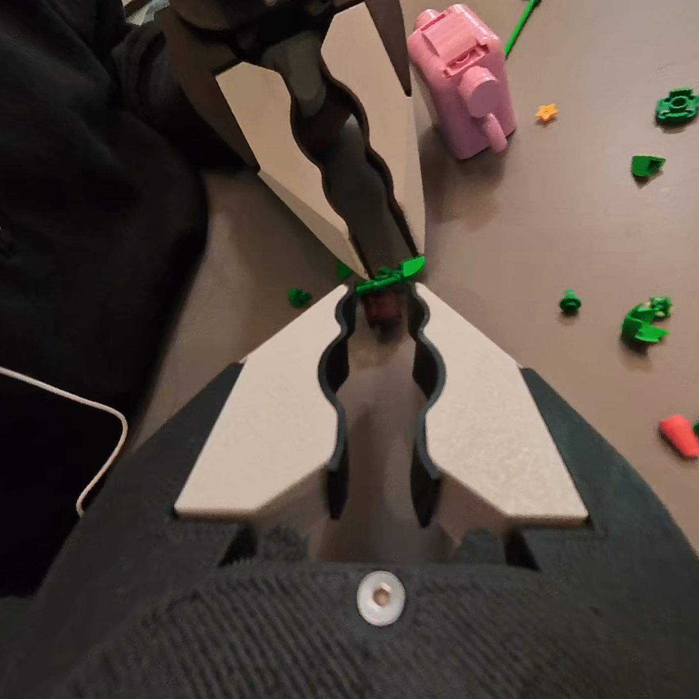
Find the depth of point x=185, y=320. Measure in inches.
The depth is 10.5 inches.
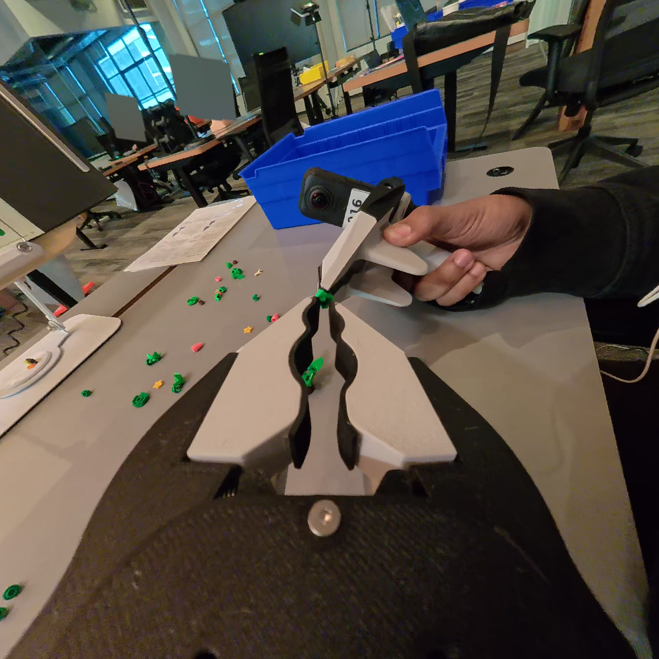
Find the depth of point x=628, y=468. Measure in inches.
The depth is 5.8 inches.
